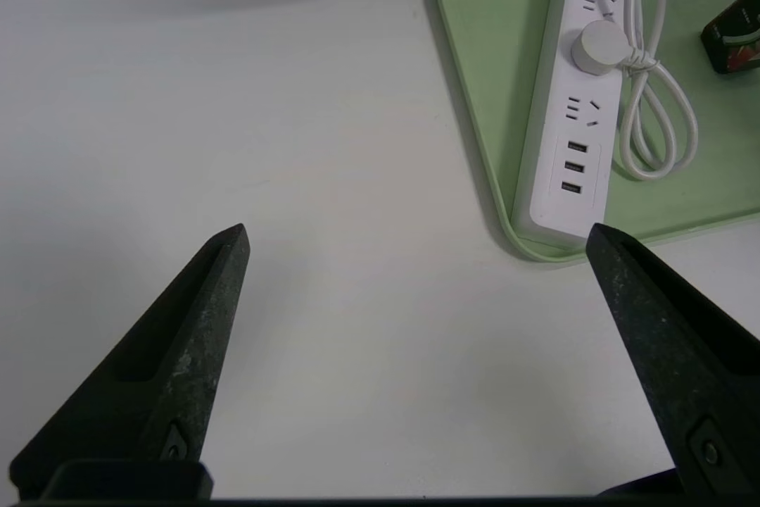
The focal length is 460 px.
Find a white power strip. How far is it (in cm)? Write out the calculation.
Pixel: (568, 145)
Opposite edges: (530, 112), (615, 126)
Size in pixels = √((615 - 530)² + (126 - 112)²) = 86 px
Physical size ≈ 5.4 cm
Distance from the camera = focal length × physical size / size in pixels = 460 × 5.4 / 86 = 28.9 cm
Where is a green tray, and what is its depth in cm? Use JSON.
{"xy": [759, 173], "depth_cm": 33.1}
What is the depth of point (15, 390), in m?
0.26
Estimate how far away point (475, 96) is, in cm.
32.1
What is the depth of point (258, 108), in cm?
30.7
